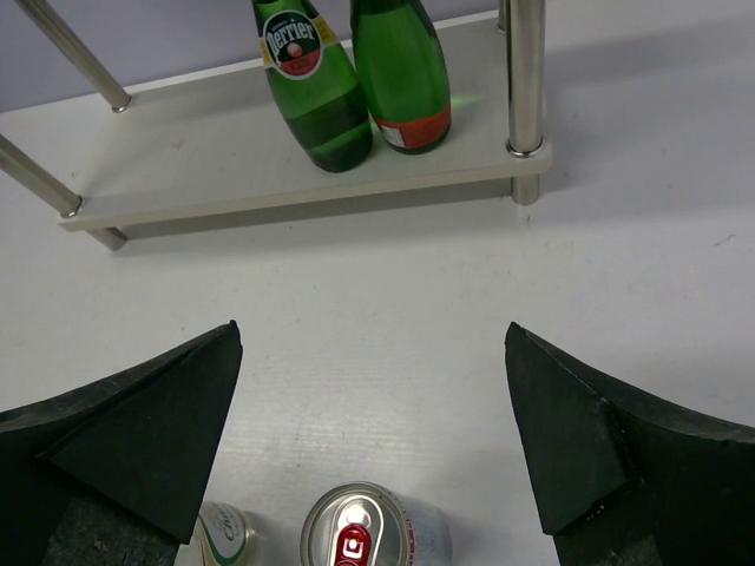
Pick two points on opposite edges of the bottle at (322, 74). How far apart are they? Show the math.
Physical size ≈ 6.3 cm
Edges: (273, 96), (350, 63)
Size in pixels = √((350 − 273)² + (96 − 63)²) = 84 px
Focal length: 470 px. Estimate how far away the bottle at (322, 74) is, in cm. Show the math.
Distance from the camera = focal length × physical size ÷ size in pixels = 470 × 6.3 ÷ 84 = 35.2 cm
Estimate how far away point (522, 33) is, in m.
0.284
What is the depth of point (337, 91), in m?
0.346
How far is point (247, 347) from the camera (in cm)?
42.4
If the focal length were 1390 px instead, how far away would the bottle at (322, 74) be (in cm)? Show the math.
Distance from the camera = focal length × physical size ÷ size in pixels = 1390 × 6.3 ÷ 84 = 104.2 cm
